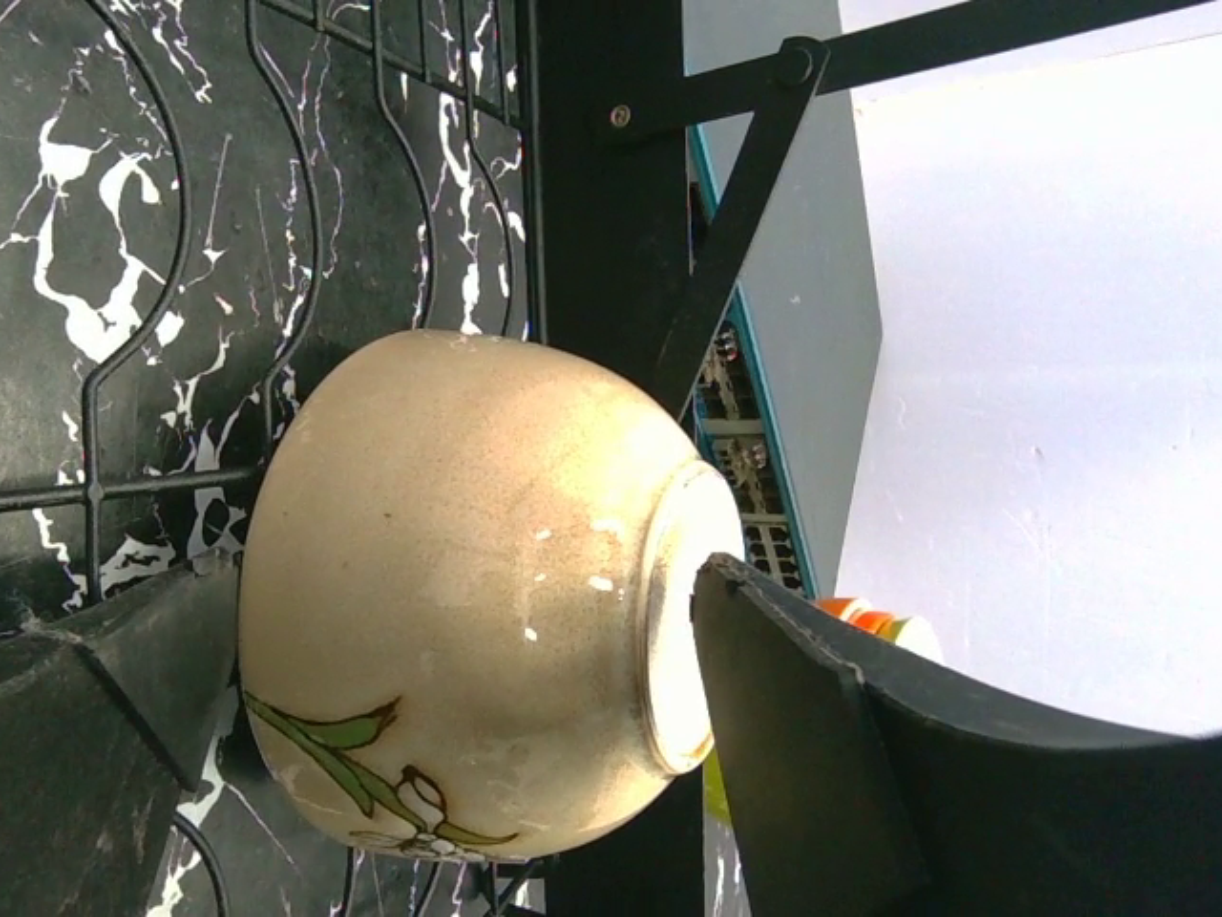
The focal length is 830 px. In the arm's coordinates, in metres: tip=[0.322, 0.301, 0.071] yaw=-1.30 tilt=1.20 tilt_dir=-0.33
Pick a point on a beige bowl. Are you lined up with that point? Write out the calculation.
Beige bowl: pixel (493, 520)
Spot straight below the gripper: (460, 565)
Error right in the image ≈ -0.011 m (measured in the arm's xy plane; from this camera angle, the point appears right of the landing spot)
Error up in the image ≈ 0.009 m
Image right, in the arm's axes = (cos(yaw), sin(yaw)) = (cos(-1.30), sin(-1.30)) = (0.267, -0.964)
Image up, in the arm's axes = (-sin(yaw), cos(yaw)) = (0.964, 0.267)
Move = error right × image right + error up × image up = -0.011 × (0.267, -0.964) + 0.009 × (0.964, 0.267) = (0.006, 0.013) m
Goal = tip + move = (0.322, 0.301) + (0.006, 0.013) = (0.328, 0.314) m
Distance to move = √(0.006² + 0.013²) = 0.014 m
Lined up (within 0.02 m)? 0.014 < 0.02, so yes
